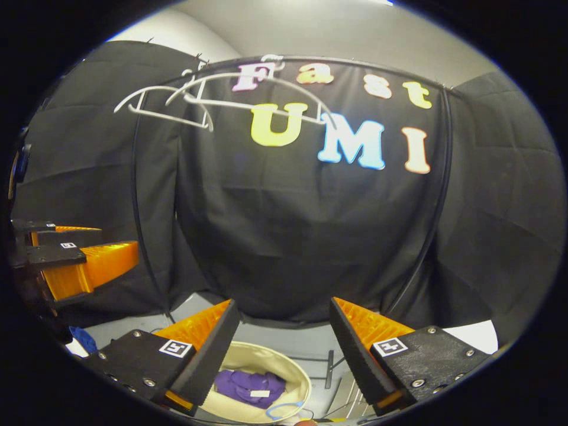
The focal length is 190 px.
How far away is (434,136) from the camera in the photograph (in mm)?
762

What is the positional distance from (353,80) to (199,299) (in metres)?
2.011

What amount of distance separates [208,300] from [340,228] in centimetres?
103.6

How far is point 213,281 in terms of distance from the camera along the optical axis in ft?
3.509

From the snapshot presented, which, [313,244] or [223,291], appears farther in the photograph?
[223,291]

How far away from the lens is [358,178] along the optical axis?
2.819 ft

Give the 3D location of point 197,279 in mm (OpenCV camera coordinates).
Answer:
(-567, 489, 1076)

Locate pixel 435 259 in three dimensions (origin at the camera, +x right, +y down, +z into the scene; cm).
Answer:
(81.3, 27.6, 75.0)

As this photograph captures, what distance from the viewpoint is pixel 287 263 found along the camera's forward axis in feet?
3.143

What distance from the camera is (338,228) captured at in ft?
2.934

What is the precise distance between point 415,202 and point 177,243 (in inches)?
55.94

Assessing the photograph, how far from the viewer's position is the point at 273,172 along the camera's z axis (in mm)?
934

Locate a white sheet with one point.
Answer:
(475,336)

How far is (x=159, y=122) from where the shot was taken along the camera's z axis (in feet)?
2.994

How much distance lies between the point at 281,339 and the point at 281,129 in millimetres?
1478

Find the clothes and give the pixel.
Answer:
(251, 384)

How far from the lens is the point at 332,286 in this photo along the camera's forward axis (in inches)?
39.86

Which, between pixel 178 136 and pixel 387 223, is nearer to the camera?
pixel 387 223
